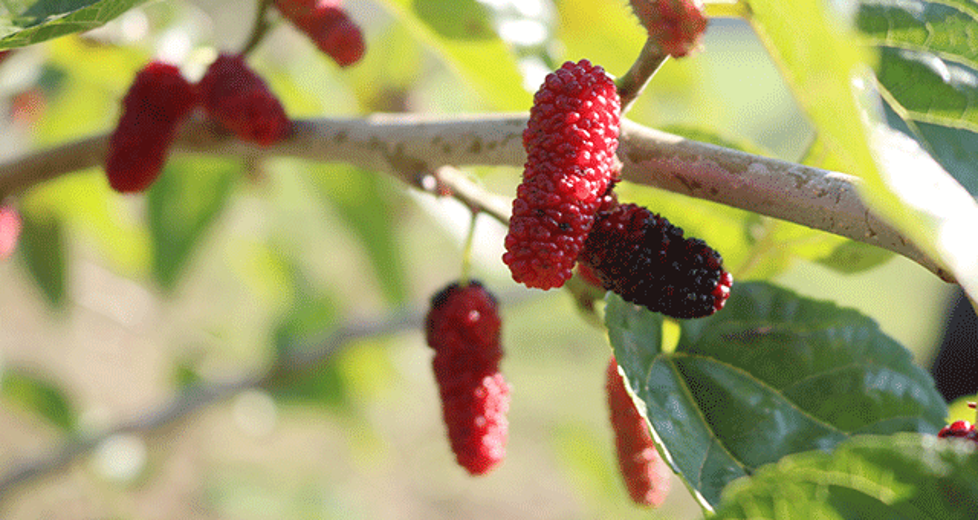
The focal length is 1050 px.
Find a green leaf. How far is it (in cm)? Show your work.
Position in the image: (767, 381)
Opposite edges: (627, 375), (932, 384)
Apparent span = sqrt((932 - 627)^2 + (384 - 375)^2) = 305 px
Actual span ≈ 4.5 cm
Distance = focal length * actual span / apparent span = 1050 * 4.5 / 305 = 15.5 cm
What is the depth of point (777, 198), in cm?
12.7
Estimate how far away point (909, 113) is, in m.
0.14
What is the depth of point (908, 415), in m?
0.15
